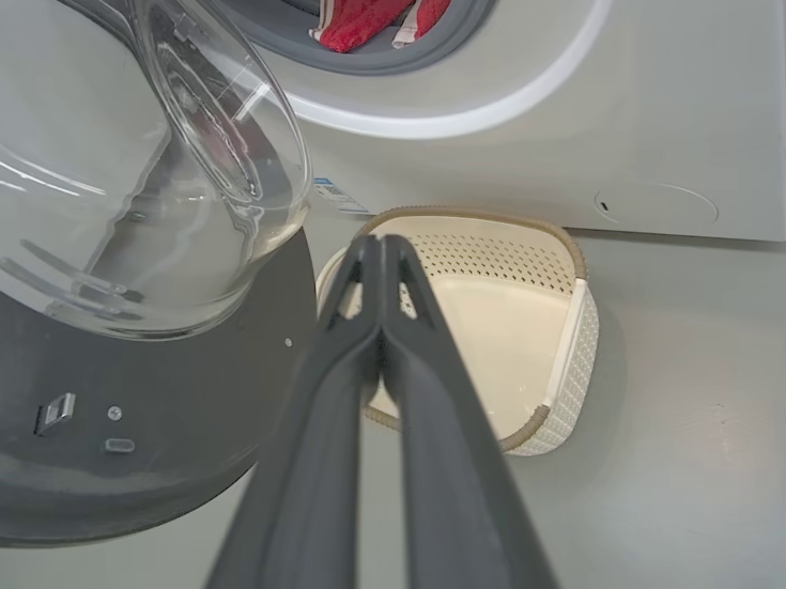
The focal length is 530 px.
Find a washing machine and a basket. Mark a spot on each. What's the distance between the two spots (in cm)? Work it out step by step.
Washing machine: at (587, 104), depth ~ 39.0 cm
Basket: at (502, 259), depth ~ 58.3 cm
Offset in the image plane ~ 12.0 cm
Depth offset = 58.3 - 39.0 = 19.3 cm
Total distance = sqrt(offset in the image plane**2 + depth offset**2) = sqrt(12.0**2 + 19.3**2) = 22.7 cm
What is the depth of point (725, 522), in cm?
42.0
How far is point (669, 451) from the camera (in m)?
0.466
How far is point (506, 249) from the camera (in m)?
0.564
